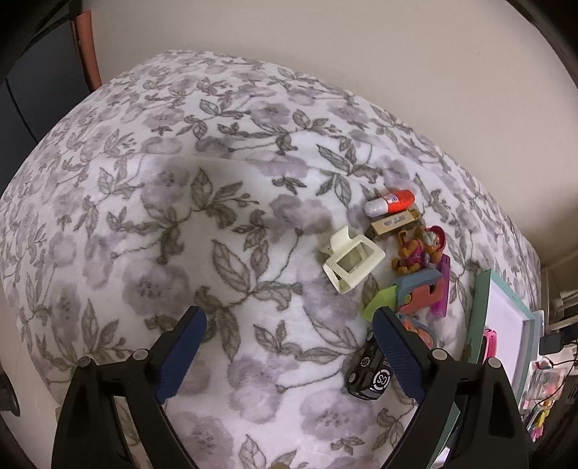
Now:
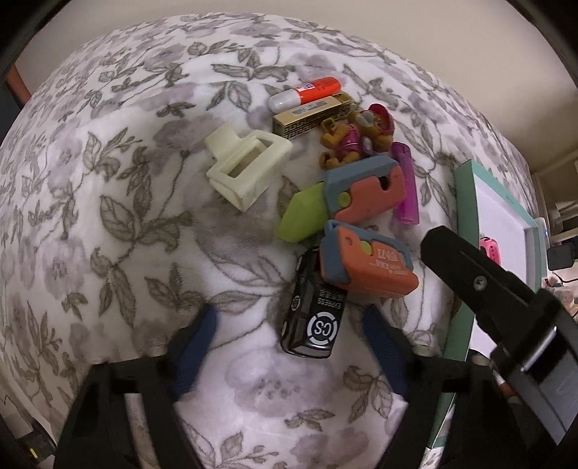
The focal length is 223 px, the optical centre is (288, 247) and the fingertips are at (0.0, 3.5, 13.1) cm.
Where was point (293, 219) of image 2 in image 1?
[375, 307]
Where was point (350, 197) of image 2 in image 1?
[411, 297]
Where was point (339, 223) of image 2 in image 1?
[402, 315]
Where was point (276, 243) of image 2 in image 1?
[358, 319]
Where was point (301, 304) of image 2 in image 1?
[371, 363]
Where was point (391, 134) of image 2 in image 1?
[442, 250]
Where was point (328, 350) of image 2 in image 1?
[380, 393]
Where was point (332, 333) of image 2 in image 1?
[386, 383]
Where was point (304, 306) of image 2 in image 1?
[373, 364]
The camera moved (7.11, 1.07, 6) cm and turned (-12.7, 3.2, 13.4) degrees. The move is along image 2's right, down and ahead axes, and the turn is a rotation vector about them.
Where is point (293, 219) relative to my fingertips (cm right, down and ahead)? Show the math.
Same point in image 1: (375, 307)
Lens distortion: too large to triangulate
Depth by eye ~ 13.6 cm
Right of the camera = (x - centre x) * depth / focal length = (293 - 288) * 13.6 / 223 = 0.3 cm
Down from the camera = (y - centre y) * depth / focal length = (219 - 247) * 13.6 / 223 = -1.7 cm
Offset = (right, down, depth) - fingertips = (0.3, -1.7, 13.6) - (0.0, 3.5, 13.1) = (0.3, -5.2, 0.5) cm
Is that point where the fingertips would close? no
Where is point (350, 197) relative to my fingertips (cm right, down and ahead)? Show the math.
Same point in image 1: (411, 297)
Lens distortion: too large to triangulate
Depth by eye ~ 13.7 cm
Right of the camera ~ 4.0 cm
Down from the camera ~ -3.3 cm
Offset = (right, down, depth) - fingertips = (4.0, -3.3, 13.7) - (0.0, 3.5, 13.1) = (4.0, -6.8, 0.6) cm
Is that point where the fingertips would close? no
